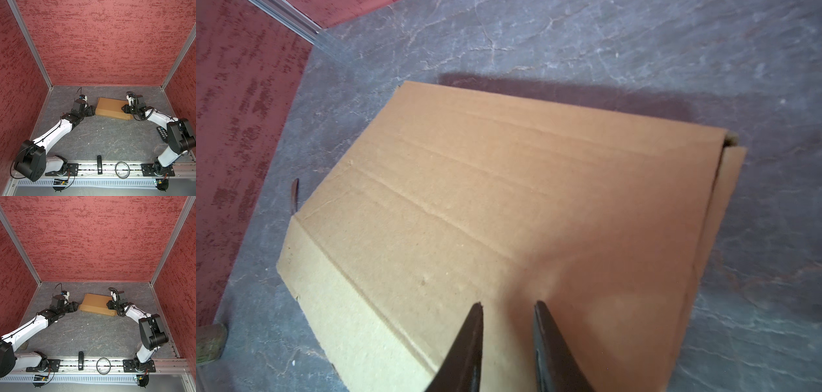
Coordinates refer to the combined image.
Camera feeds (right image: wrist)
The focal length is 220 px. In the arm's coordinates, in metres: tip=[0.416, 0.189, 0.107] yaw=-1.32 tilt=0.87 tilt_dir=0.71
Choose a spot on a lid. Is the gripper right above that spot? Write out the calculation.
Lid: at (500, 203)
Spot straight below the gripper: (514, 313)
Offset right in the image ≈ -0.013 m
Offset up in the image ≈ 0.052 m
Image right, in the arm's axes = (cos(yaw), sin(yaw)) = (cos(-1.32), sin(-1.32)) = (0.248, -0.969)
Image up, in the arm's axes = (-sin(yaw), cos(yaw)) = (0.969, 0.248)
Move = offset right * image right + offset up * image up = -0.013 * (0.248, -0.969) + 0.052 * (0.969, 0.248) = (0.047, 0.025) m
New position = tip + move = (0.416, 0.189) + (0.047, 0.025) = (0.463, 0.214) m
Distance to move = sqrt(0.047^2 + 0.025^2) = 0.053 m
Lined up (within 0.02 m)? 0.053 >= 0.02, so no
